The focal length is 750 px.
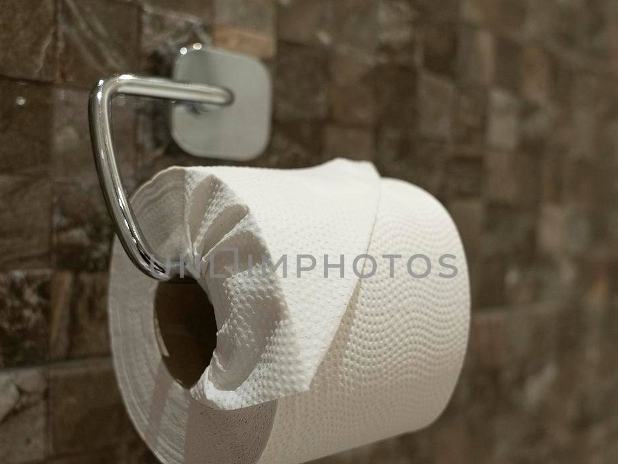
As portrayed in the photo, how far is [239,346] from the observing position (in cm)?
33

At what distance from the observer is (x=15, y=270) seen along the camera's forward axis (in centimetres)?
42

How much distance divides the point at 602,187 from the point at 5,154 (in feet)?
2.22

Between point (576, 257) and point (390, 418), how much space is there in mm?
496

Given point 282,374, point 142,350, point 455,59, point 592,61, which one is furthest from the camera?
point 592,61

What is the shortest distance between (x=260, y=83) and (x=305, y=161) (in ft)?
0.24

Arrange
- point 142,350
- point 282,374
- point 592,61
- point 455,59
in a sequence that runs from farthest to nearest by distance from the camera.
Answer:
point 592,61
point 455,59
point 142,350
point 282,374

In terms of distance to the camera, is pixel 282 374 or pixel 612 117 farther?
pixel 612 117

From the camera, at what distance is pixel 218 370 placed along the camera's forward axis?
0.33m

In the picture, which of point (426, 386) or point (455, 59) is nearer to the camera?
point (426, 386)

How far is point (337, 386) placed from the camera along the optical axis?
356 mm

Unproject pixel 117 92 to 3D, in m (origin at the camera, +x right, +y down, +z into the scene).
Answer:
(-0.10, -0.07, 0.39)

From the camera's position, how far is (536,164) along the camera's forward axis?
0.77 metres

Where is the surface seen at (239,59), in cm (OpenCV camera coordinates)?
(-5, -11, 50)

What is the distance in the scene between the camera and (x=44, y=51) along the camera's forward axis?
0.43 m

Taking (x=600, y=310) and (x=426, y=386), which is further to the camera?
(x=600, y=310)

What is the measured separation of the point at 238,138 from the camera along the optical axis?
0.50 metres

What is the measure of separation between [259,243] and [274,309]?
3 cm

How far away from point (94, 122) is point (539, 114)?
53cm

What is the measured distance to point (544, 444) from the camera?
0.82 metres

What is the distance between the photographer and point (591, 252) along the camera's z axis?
0.86m

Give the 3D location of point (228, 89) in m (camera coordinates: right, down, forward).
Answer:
(-0.05, -0.09, 0.48)

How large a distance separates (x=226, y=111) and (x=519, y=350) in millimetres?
432
